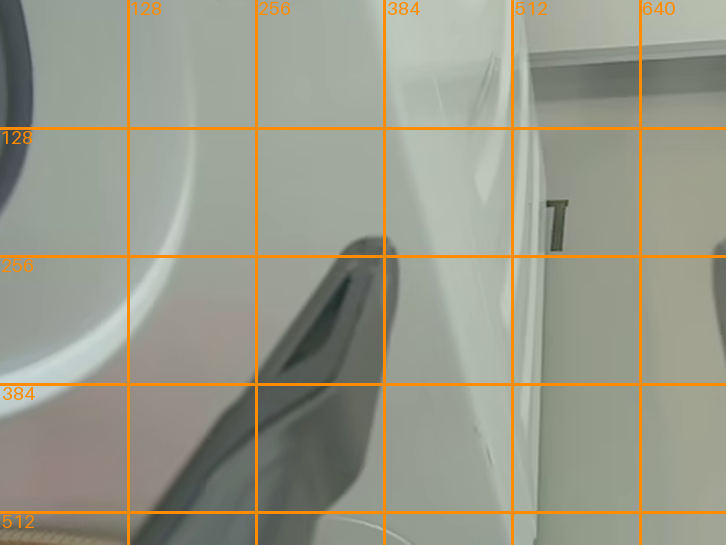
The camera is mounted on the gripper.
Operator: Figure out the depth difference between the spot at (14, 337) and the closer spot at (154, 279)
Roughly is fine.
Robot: approximately 55 millimetres
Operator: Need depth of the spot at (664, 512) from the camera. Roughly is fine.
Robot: approximately 521 millimetres
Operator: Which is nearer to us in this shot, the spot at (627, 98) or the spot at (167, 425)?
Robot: the spot at (167, 425)
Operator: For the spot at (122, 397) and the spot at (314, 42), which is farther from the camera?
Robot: the spot at (122, 397)
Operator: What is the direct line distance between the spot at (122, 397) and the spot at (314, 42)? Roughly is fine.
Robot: approximately 200 millimetres
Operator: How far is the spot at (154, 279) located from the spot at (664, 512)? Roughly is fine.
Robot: approximately 370 millimetres
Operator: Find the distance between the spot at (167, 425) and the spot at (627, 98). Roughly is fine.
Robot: approximately 745 millimetres
